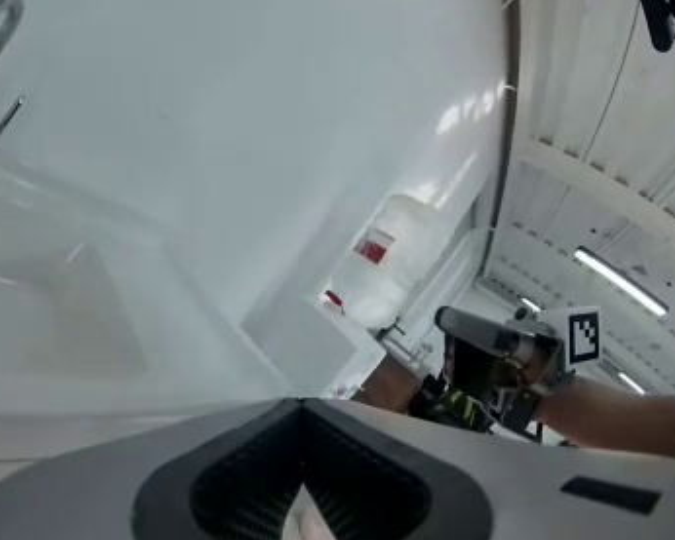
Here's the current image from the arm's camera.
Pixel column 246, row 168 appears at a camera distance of 0.740m.
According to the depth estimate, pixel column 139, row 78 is 0.422m from the camera.
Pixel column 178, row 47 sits 0.441m from the camera.
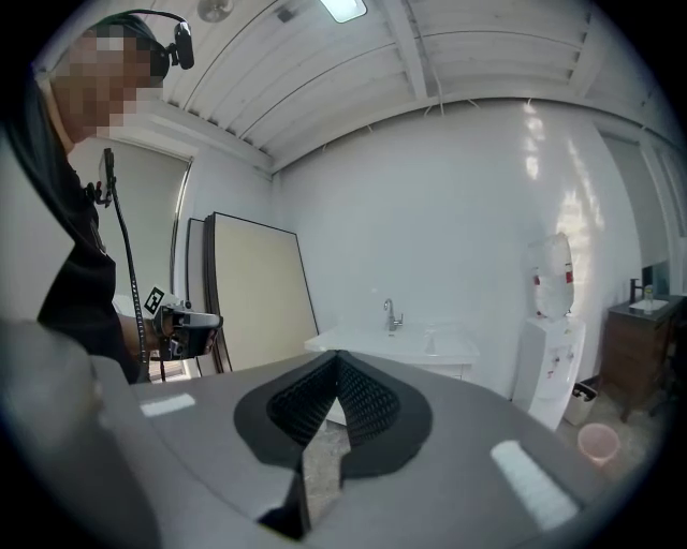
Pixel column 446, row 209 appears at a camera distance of 1.100m.
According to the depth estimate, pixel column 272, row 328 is 1.195m from the camera.
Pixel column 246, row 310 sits 1.064m from the camera.
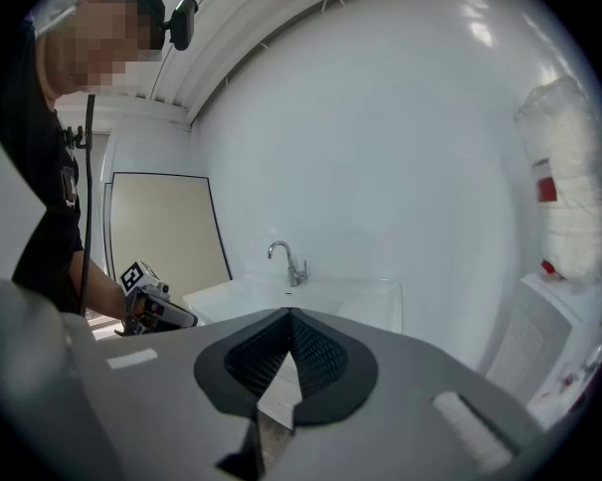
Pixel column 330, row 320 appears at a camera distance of 0.090m.
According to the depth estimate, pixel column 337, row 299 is 0.627m from the camera.
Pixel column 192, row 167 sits 1.478m from the camera.
